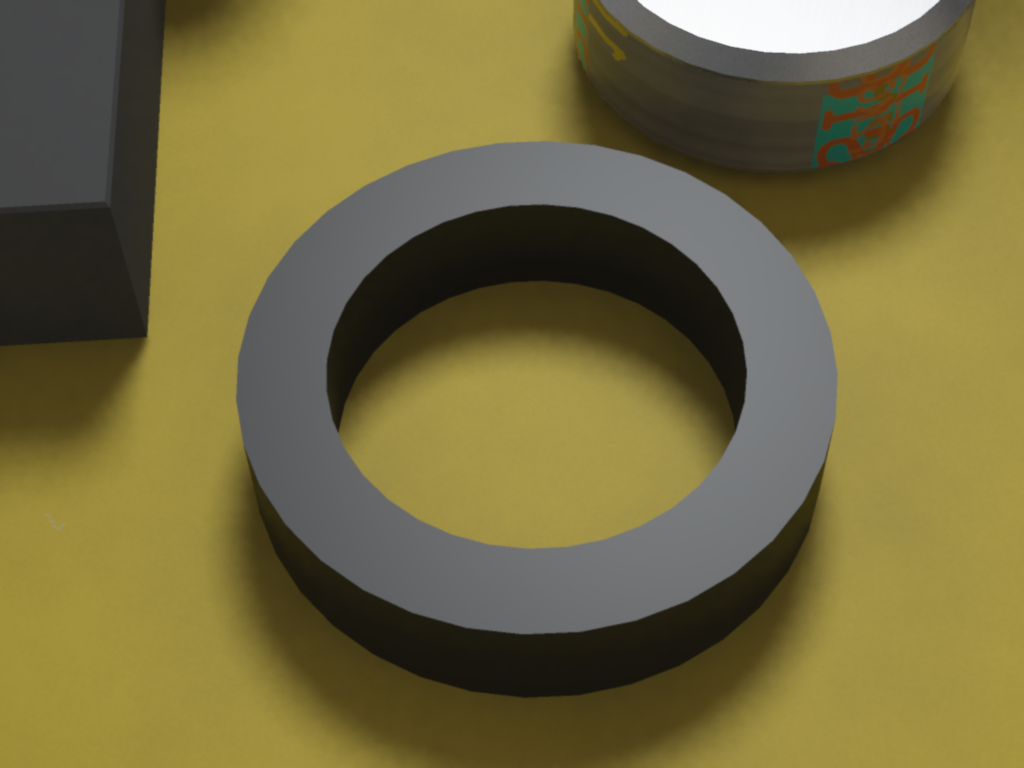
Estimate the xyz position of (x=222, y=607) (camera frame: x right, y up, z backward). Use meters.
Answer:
(-0.052, -0.040, -0.348)

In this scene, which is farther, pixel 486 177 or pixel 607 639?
pixel 486 177

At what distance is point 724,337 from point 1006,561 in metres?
0.066

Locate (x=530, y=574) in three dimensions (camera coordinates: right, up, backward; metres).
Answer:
(0.003, -0.032, -0.324)

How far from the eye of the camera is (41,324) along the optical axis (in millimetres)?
377

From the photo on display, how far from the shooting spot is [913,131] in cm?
40.6

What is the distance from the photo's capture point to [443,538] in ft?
1.077

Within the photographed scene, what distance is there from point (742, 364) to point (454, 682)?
0.256 feet

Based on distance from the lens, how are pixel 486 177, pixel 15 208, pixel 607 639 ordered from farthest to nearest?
1. pixel 486 177
2. pixel 15 208
3. pixel 607 639

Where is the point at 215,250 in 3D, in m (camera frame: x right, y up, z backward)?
(-0.061, 0.027, -0.396)

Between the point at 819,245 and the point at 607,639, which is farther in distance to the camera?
the point at 819,245

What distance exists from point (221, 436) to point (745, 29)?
5.11 inches

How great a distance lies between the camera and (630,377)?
0.376 meters

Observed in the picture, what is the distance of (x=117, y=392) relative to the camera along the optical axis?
376 millimetres

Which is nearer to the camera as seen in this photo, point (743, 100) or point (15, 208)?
point (15, 208)

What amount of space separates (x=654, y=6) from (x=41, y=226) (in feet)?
0.419

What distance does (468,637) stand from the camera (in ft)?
1.054

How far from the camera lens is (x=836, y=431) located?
0.368 m

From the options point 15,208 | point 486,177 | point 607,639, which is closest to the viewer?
point 607,639

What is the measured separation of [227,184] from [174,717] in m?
0.122

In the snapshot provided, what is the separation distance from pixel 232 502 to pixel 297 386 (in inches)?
1.16

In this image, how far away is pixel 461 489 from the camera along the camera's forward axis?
362 millimetres

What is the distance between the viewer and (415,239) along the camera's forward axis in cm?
36.7
